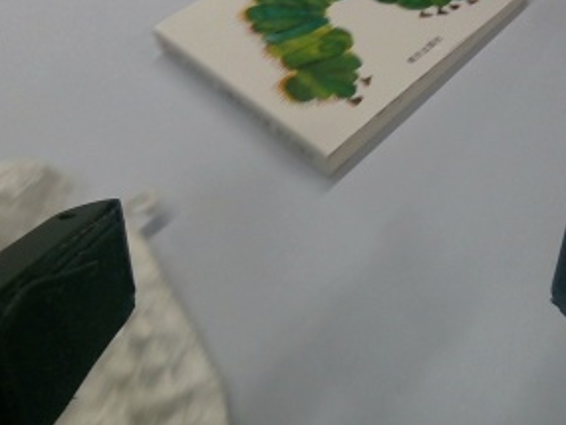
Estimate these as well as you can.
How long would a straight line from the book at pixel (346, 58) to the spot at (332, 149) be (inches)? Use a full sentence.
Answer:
The distance from the book at pixel (346, 58) to the spot at (332, 149) is 2 in.
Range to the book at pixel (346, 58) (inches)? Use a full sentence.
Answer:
The depth of the book at pixel (346, 58) is 9 in.
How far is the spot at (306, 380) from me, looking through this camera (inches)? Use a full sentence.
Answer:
The camera sees the spot at (306, 380) at a depth of 6 in.
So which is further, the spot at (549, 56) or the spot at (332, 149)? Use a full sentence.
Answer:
Of the two, the spot at (549, 56) and the spot at (332, 149), the farther is the spot at (549, 56).
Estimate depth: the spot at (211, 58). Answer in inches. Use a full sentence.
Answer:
The spot at (211, 58) has a depth from the camera of 9 in.
